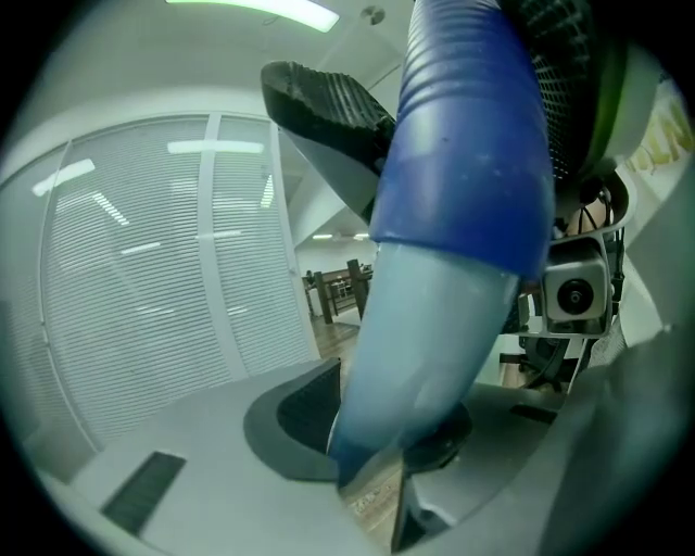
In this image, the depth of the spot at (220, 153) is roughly 30.0 in.
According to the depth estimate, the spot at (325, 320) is 166.3 in from the camera.
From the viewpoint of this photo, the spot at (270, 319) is 35.9 in away.
